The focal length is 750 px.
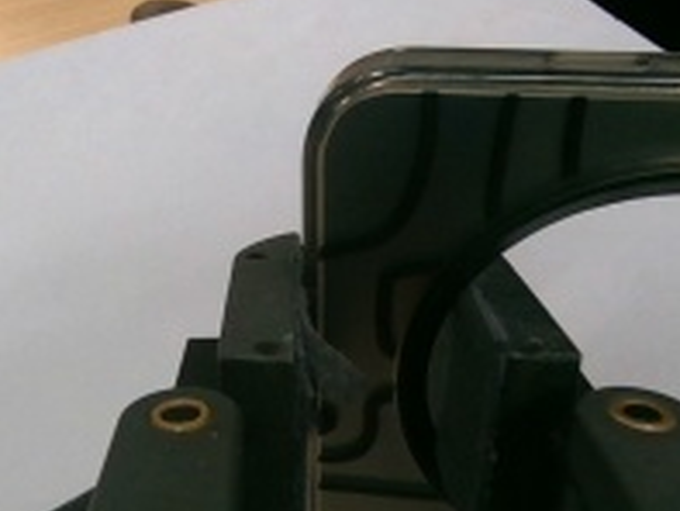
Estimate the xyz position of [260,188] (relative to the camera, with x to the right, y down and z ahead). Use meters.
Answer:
(-0.036, -0.030, 0.334)

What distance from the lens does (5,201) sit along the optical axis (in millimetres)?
295

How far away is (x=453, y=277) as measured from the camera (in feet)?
0.27

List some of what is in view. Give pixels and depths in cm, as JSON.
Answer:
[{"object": "case", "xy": [522, 136], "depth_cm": 7.3}]

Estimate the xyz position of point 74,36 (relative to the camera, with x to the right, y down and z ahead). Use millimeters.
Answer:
(-147, -121, 410)

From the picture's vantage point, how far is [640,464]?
0.07 m

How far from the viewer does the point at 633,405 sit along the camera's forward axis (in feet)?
0.24

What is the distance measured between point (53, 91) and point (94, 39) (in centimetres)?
4.7

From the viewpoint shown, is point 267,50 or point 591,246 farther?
point 267,50

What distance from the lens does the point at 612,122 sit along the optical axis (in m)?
0.07

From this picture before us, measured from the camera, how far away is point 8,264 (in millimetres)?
277

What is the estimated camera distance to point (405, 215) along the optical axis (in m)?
0.08

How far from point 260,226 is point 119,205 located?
0.196 ft

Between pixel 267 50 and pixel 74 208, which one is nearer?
pixel 74 208

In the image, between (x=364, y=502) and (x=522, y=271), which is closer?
(x=364, y=502)

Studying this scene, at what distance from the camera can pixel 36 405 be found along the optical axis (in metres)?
0.24

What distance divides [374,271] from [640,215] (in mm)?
332
